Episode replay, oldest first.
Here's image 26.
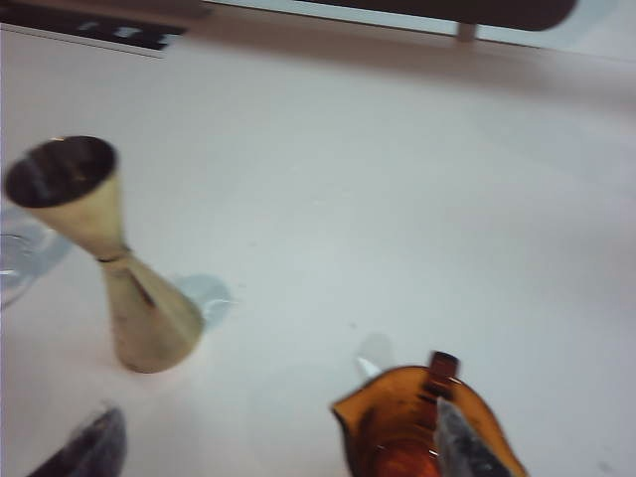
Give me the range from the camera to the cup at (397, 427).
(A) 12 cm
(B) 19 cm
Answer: (B)
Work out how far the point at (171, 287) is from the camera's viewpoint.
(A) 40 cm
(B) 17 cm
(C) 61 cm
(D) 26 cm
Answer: (D)
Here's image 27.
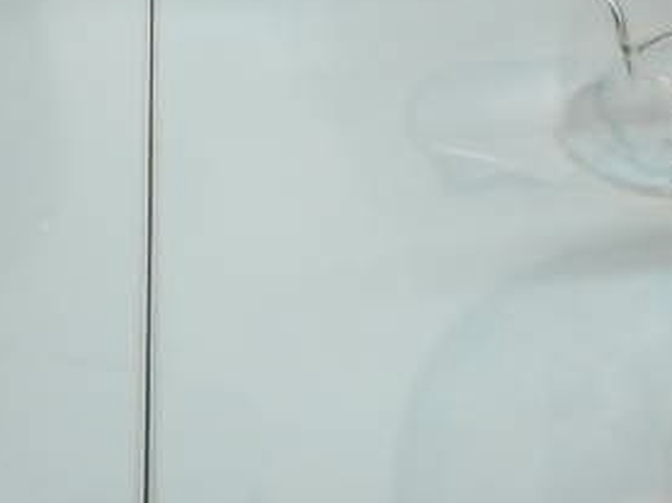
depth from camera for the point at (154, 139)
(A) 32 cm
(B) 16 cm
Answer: (A)
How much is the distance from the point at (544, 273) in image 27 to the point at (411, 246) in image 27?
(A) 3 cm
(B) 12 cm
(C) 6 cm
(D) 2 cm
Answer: (A)
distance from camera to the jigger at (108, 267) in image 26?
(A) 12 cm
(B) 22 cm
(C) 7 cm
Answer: (B)
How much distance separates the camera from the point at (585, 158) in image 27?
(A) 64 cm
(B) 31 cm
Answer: (B)
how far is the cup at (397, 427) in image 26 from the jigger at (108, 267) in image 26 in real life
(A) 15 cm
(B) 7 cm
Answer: (A)
